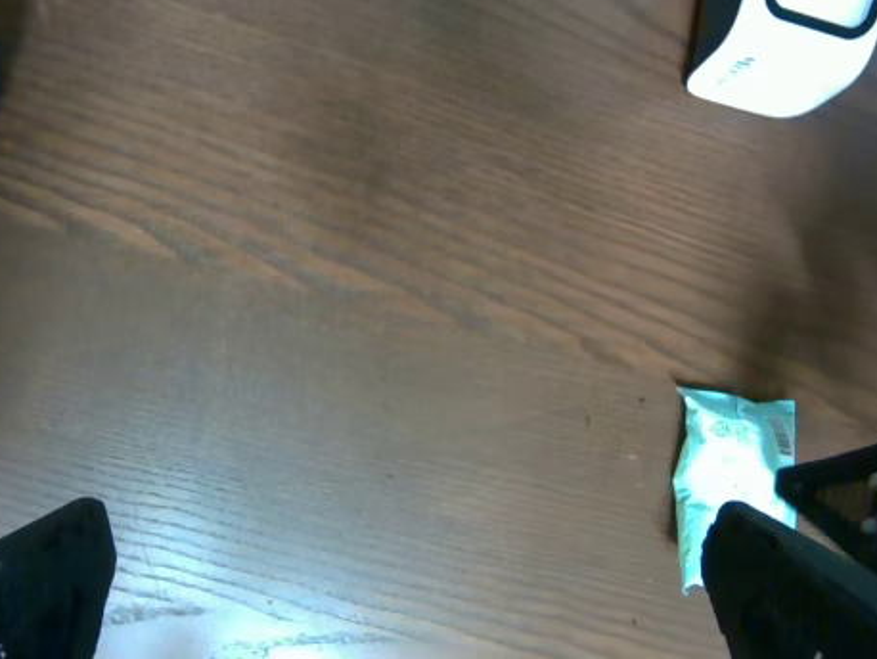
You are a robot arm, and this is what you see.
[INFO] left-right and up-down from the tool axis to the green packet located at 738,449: right 21 cm, down 18 cm
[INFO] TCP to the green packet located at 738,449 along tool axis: 25 cm
